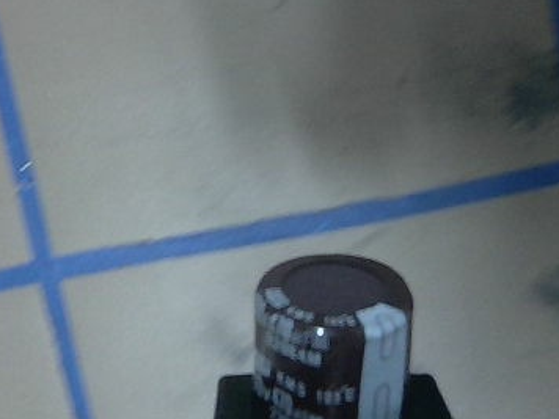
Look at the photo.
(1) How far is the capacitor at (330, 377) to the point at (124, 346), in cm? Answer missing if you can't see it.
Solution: Roughly 22.5 cm
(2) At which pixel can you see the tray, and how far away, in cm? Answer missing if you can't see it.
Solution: missing
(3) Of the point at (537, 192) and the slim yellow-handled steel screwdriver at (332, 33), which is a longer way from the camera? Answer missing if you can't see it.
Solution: missing
